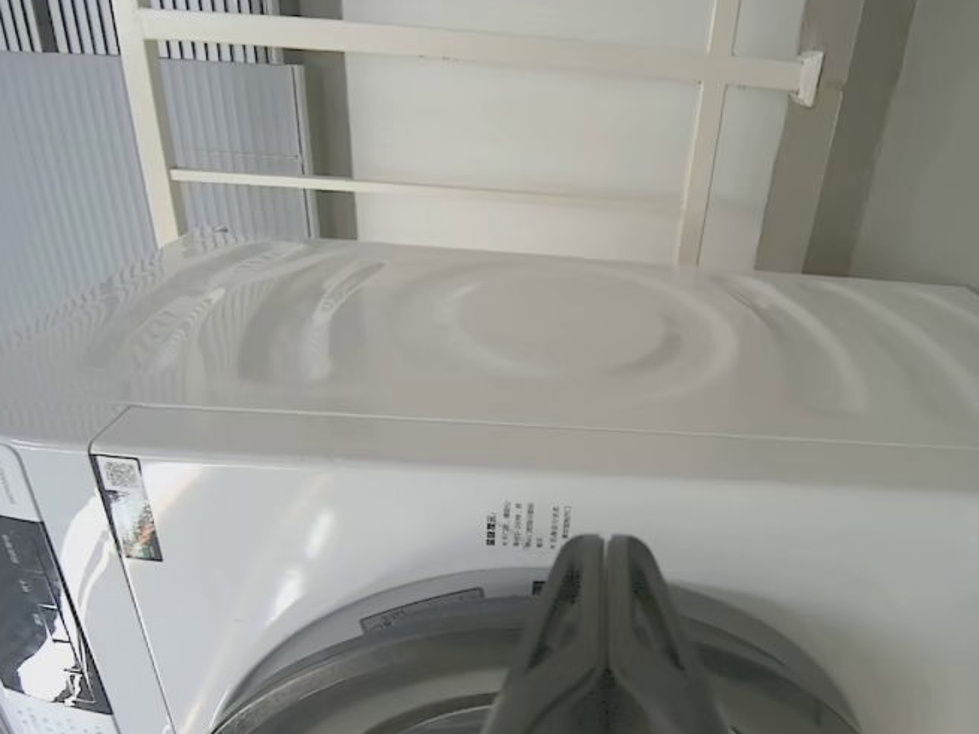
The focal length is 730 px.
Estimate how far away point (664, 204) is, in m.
1.094
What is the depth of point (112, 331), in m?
0.472
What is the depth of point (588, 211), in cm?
109.7
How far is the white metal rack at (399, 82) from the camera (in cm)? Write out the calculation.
True span ≈ 87.6 cm
Edge pixels: (126, 82), (816, 82)
Span in the image = 816 - 126 = 690 px
Distance from the camera = focal length × true span / span in the image = 730 × 87.6 / 690 = 92.7 cm
